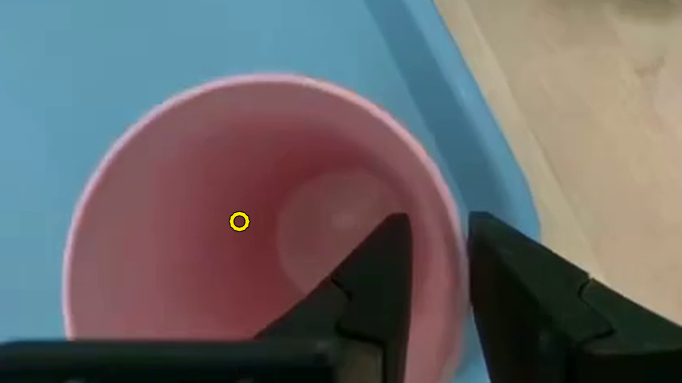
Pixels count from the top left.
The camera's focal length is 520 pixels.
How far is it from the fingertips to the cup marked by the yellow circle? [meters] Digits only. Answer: 0.074
